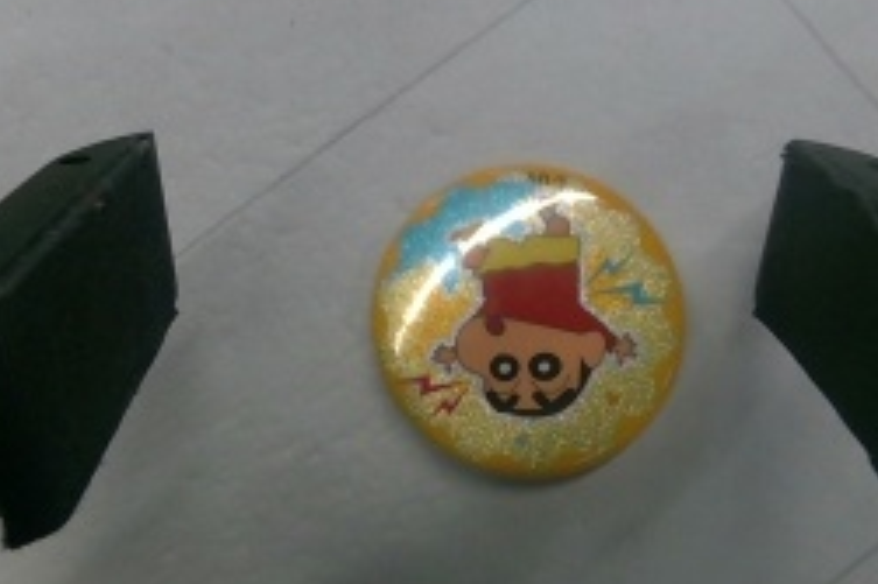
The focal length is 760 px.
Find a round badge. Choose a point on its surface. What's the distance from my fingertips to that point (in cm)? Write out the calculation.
Where the fingertips would meet: pixel (450, 219), depth ~ 10.8 cm
Round badge: pixel (526, 288), depth ~ 10.5 cm
Ahead = object depth - fingertip depth = 10.5 - 10.8 = -0.3 cm
Right of the fingertips ~ 1.0 cm
Down from the fingertips ~ 1.0 cm
Total distance = sqrt(ahead**2 + right**2 + down**2) = sqrt((-0.3)**2 + 1.0**2 + 1.0**2) = 1.4 cm
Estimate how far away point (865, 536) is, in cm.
10.4
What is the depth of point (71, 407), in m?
0.073
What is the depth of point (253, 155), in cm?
11.6
